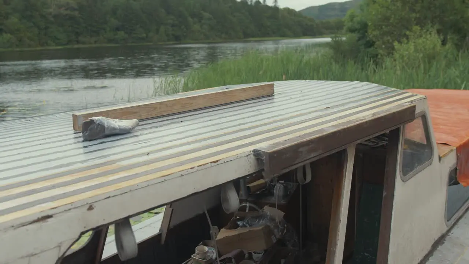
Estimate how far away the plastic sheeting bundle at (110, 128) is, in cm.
230.7
